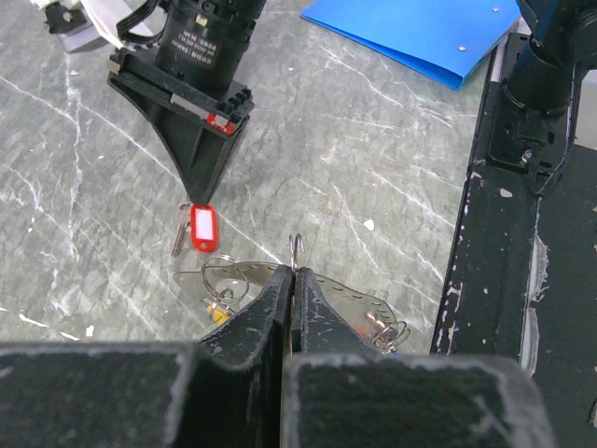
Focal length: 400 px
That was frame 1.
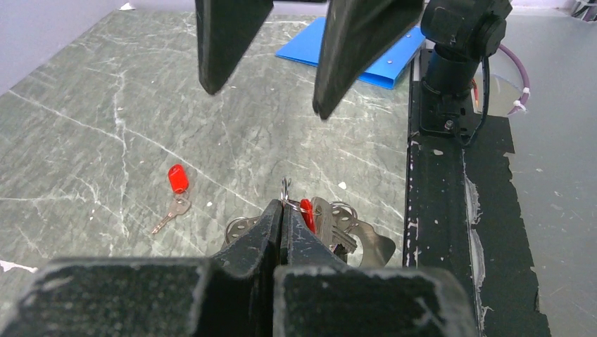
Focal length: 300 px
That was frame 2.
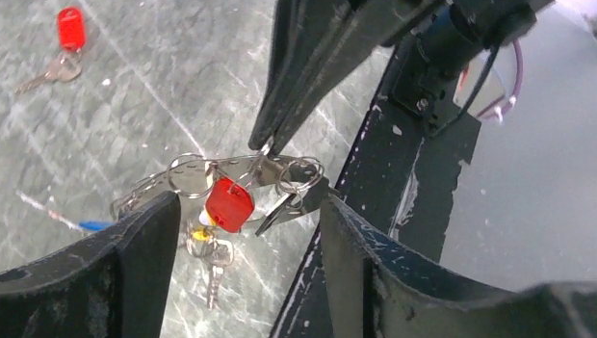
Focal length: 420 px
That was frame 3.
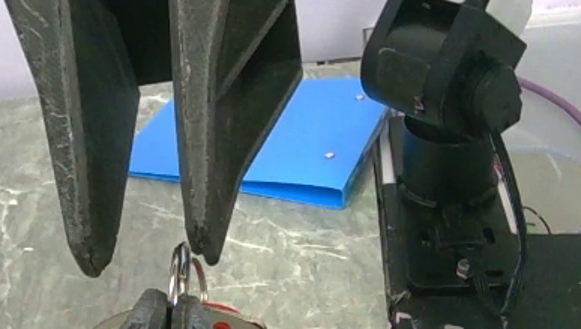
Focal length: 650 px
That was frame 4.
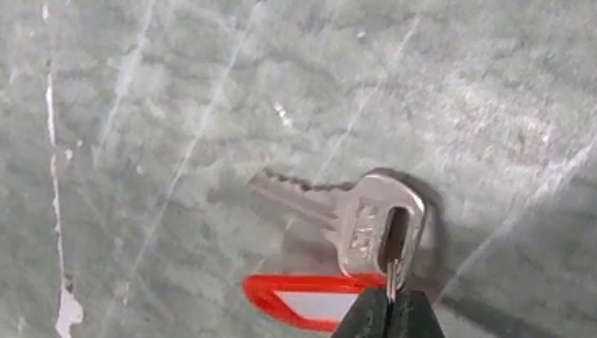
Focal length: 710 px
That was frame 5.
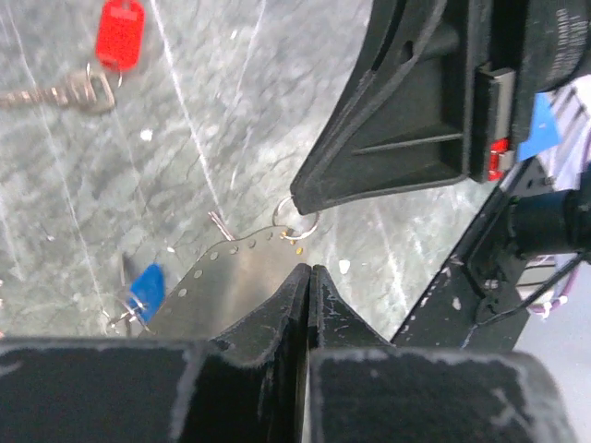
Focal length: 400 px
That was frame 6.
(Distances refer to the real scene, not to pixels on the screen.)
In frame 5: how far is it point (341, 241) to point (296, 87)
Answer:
3.7 centimeters.
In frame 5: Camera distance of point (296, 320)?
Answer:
18.3 centimeters.
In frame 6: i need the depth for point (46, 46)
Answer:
22.2 centimeters.
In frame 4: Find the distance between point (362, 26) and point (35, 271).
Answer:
44.4 centimeters.
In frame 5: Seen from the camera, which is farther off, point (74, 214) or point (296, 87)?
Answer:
Point (74, 214).
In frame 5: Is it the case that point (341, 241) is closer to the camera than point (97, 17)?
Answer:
Yes.
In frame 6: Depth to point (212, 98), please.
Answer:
26.5 centimeters.
